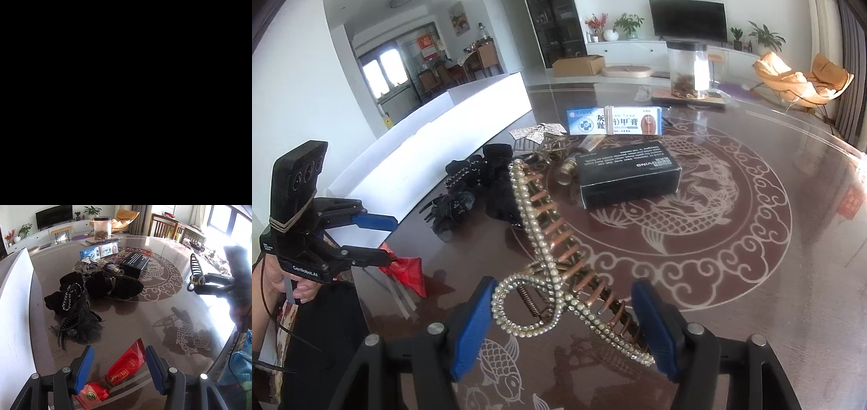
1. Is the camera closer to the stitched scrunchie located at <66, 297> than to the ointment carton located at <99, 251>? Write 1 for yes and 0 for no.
1
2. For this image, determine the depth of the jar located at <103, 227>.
42.4 centimetres
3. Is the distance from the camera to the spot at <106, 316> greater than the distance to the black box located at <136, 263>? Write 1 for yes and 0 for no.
0
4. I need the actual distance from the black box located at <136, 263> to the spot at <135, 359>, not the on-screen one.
23.3 centimetres
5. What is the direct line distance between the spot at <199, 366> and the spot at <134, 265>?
26.6 centimetres
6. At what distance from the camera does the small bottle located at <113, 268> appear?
26.9 centimetres
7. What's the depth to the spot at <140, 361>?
13.3 centimetres
